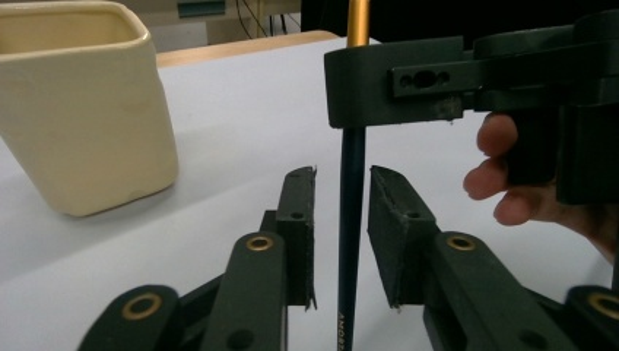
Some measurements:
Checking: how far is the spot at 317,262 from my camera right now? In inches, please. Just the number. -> 8.0
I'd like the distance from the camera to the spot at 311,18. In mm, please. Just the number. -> 1375
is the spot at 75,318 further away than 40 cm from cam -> No.
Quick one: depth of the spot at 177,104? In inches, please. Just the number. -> 12.8
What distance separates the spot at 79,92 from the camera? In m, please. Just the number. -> 0.157
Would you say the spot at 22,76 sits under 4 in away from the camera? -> No.
